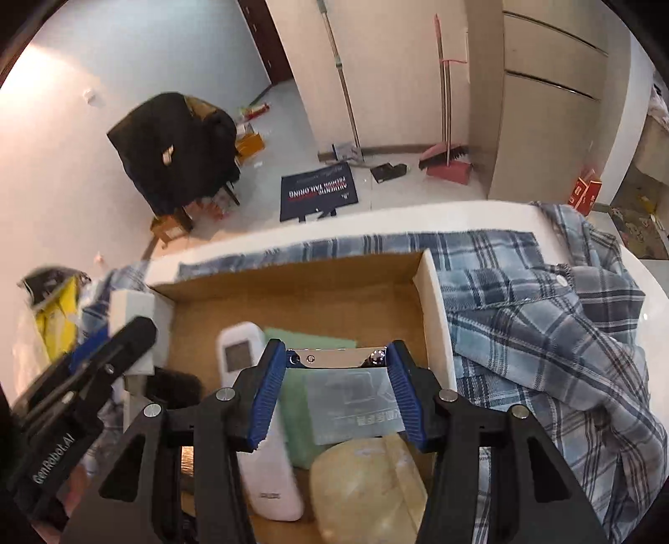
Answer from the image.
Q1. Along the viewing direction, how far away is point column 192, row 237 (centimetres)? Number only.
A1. 150.2

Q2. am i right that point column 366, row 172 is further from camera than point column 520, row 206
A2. Yes.

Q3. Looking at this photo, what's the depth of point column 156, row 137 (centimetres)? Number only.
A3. 88.2

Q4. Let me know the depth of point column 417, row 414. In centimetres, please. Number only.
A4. 7.1

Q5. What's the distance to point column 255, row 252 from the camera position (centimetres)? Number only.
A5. 25.1

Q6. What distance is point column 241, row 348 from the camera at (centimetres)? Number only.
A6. 16.4

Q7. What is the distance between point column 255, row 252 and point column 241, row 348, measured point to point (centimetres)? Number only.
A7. 11.6

